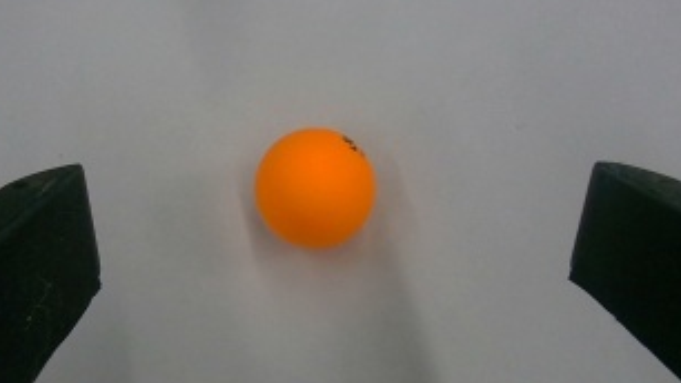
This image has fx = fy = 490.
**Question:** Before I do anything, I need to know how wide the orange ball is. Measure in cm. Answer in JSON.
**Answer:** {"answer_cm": 3.7}

